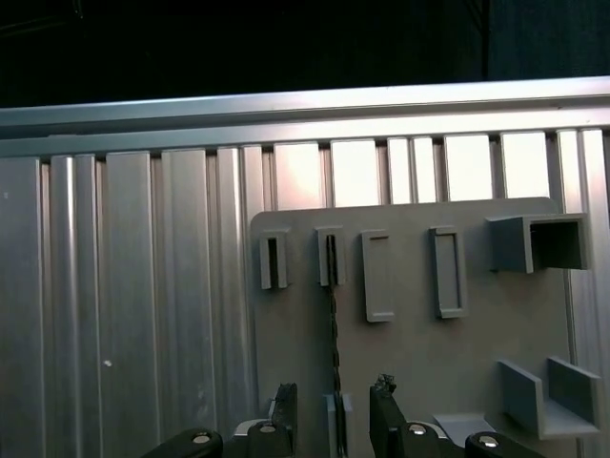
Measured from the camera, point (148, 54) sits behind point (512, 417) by 83 cm.
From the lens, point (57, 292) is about 26 cm away.
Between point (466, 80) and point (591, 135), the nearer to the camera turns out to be point (591, 135).
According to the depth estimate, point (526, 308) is 25 cm from the camera.
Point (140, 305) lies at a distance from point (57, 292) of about 6 cm.
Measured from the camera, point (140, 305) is 26 cm away.
